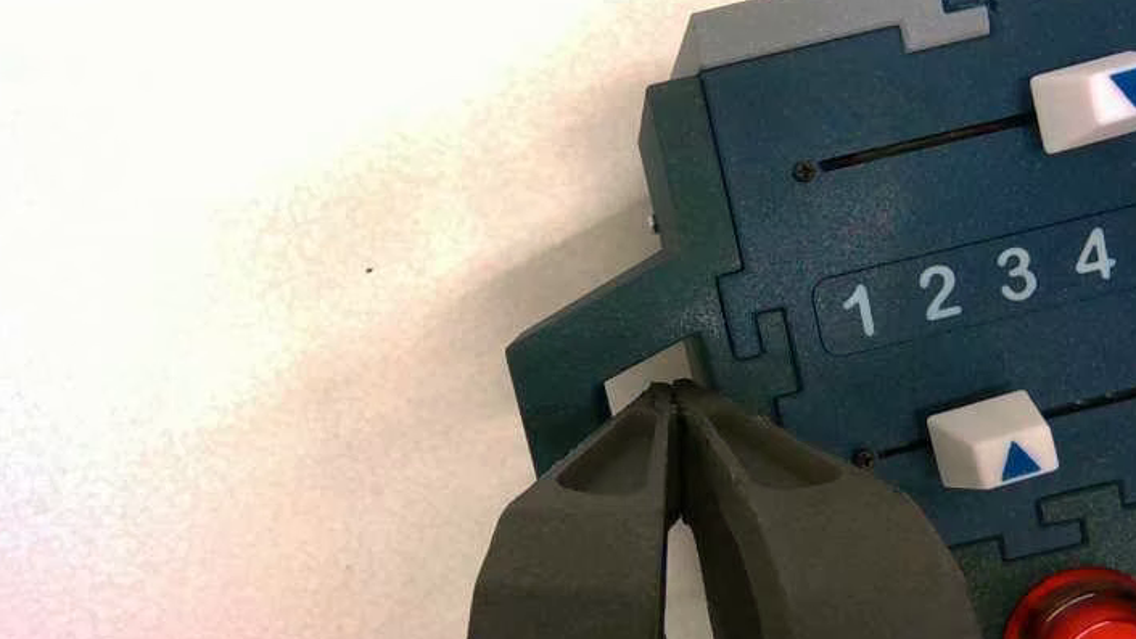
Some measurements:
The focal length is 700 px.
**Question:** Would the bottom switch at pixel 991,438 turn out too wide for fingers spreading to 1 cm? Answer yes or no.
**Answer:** yes

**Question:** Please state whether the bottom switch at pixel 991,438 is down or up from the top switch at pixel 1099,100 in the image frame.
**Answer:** down

